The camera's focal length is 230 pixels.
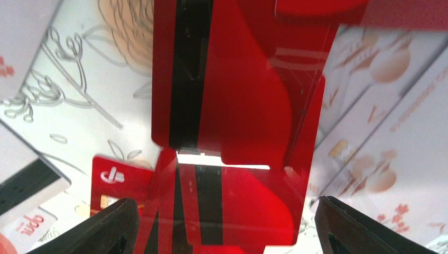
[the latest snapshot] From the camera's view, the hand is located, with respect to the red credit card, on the right.
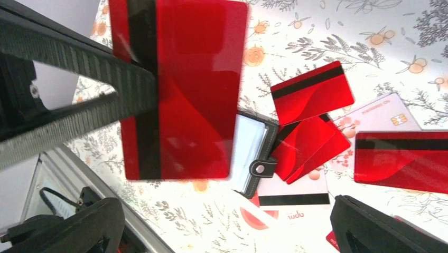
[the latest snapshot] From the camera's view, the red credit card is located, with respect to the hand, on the right.
